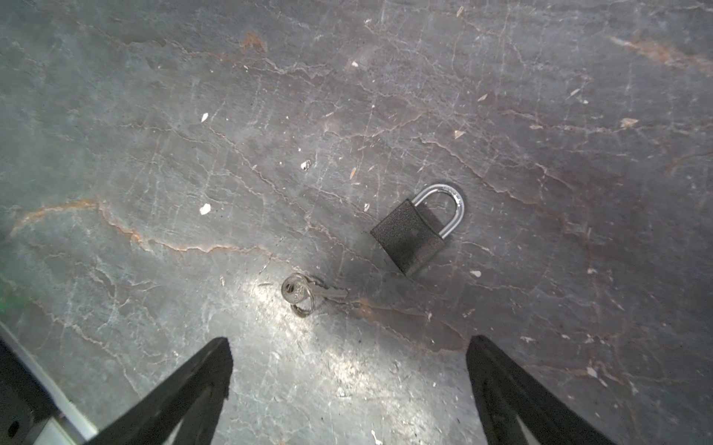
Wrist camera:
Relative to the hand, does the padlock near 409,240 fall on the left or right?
right
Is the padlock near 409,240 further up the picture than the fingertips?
yes
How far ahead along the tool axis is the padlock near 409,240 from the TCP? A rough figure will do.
52 millimetres
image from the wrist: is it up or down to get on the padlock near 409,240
up
